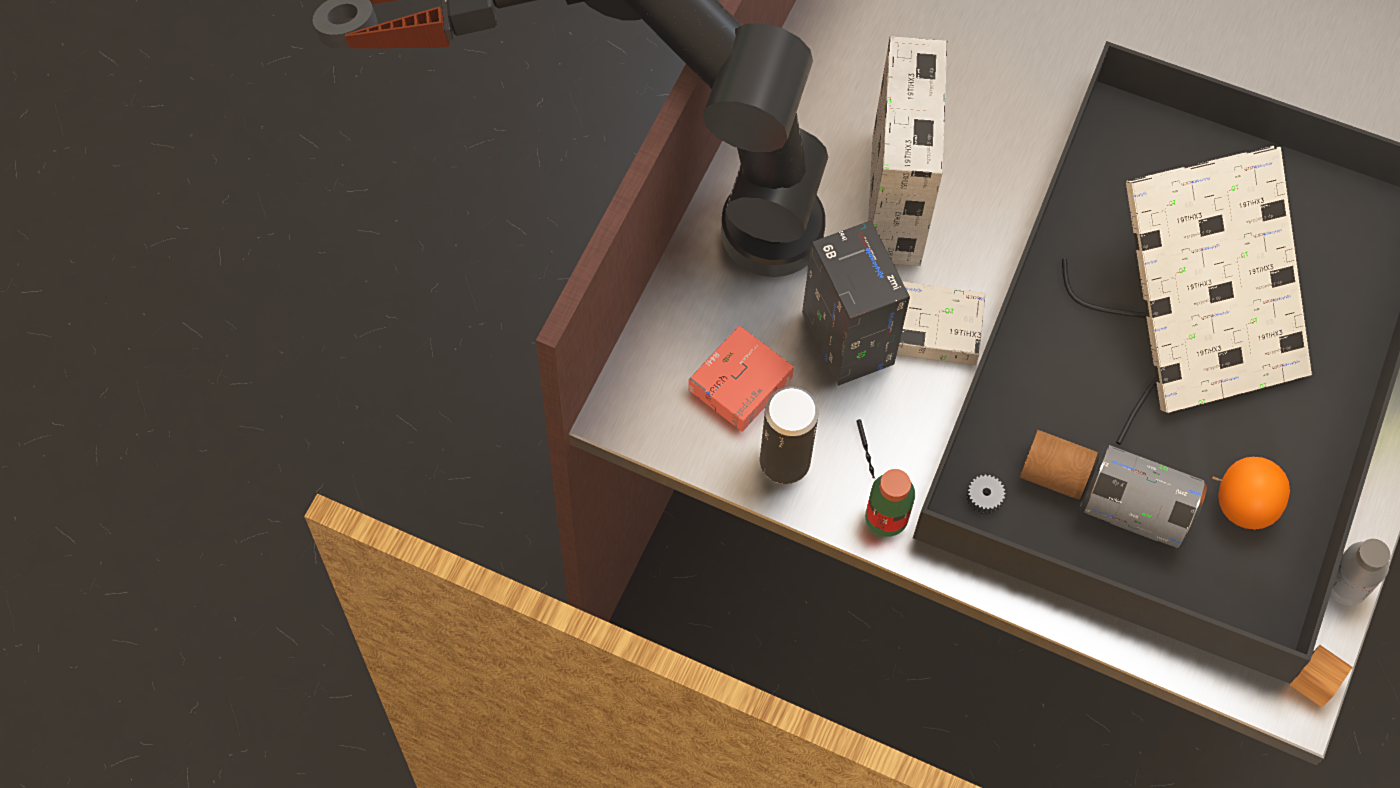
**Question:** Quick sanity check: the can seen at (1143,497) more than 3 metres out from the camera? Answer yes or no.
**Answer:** no

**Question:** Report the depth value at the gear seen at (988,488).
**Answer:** approx. 2.21 metres

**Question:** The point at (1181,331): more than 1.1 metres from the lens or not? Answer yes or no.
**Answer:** yes

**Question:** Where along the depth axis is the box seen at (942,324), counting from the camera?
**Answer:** approx. 2.28 metres

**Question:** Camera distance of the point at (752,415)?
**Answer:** approx. 2.24 metres

